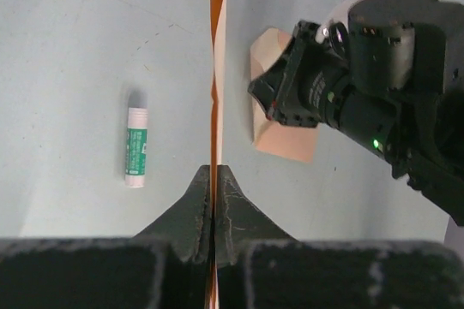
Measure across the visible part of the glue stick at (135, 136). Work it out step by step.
Physical size ~ 8.0 cm
Opposite edges: (134, 187), (137, 108)
Apparent size = sqrt((137 - 134)**2 + (187 - 108)**2) = 79 px
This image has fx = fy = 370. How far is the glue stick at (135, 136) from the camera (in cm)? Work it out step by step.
Distance from the camera = focal length * physical size / apparent size = 370 * 8.0 / 79 = 37.5 cm
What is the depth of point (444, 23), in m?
0.211
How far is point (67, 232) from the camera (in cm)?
35.7
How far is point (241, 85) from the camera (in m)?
0.461
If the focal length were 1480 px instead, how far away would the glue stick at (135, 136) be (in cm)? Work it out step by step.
Distance from the camera = focal length * physical size / apparent size = 1480 * 8.0 / 79 = 149.9 cm
